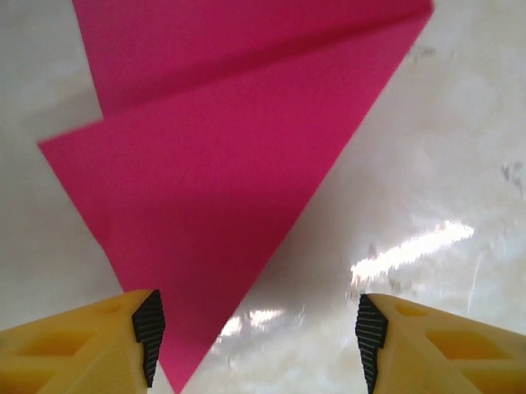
axial distance tip to the paper located at (x=238, y=68): 0.050 metres
horizontal and vertical TCP correction for the paper located at (x=238, y=68): left by 0.007 metres / up by 0.053 metres
